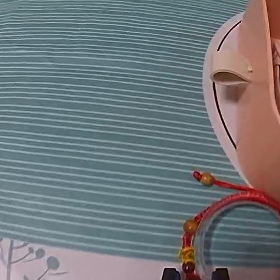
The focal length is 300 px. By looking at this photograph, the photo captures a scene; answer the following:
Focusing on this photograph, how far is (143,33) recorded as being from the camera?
0.649 ft

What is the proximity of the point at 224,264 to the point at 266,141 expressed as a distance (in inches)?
2.41

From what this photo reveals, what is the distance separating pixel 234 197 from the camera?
14.1cm

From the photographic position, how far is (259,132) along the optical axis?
0.126 meters

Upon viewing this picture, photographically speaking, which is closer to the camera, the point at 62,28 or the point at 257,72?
the point at 257,72

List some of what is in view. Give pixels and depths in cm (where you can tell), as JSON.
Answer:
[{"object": "bed", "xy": [60, 122], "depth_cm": 16.6}, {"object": "white lid", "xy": [221, 117], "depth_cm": 16.7}, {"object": "red bracelet", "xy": [246, 250]}]

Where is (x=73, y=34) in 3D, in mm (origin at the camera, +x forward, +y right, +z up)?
(198, -47, 74)

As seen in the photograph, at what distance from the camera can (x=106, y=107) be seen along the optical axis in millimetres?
170

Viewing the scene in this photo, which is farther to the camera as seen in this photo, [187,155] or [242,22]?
[242,22]

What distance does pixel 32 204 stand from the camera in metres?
0.144

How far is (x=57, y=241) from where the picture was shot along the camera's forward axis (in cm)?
13.6

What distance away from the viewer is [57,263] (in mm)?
131

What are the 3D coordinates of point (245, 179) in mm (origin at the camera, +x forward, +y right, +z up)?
(150, 55, -20)

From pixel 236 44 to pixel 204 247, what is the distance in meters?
0.138

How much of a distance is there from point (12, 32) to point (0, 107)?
2.72 inches

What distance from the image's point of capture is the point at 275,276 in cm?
12.6

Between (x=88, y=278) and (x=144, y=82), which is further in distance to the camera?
(x=144, y=82)
